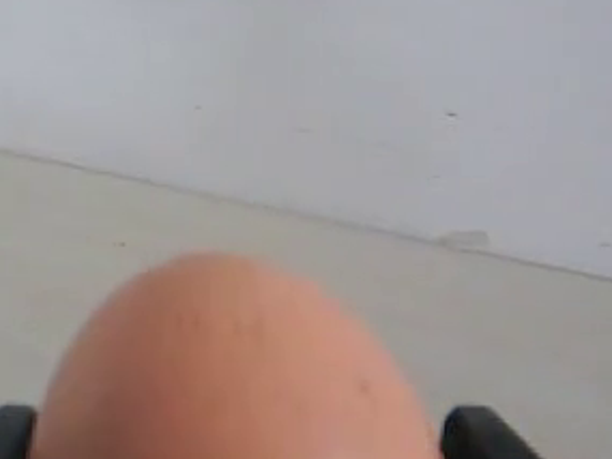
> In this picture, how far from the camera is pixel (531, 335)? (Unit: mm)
435 millimeters
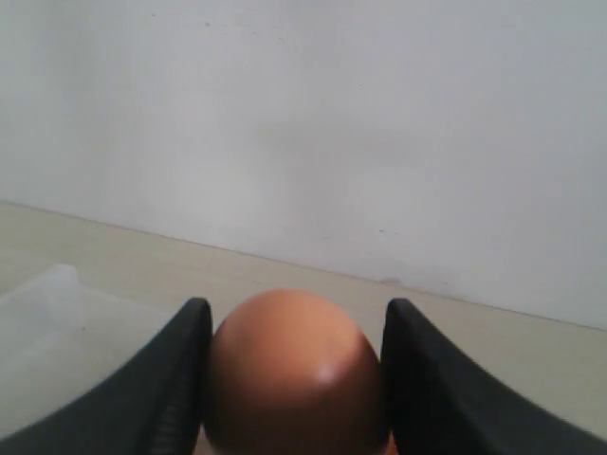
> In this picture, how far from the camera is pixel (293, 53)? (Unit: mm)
478 millimeters
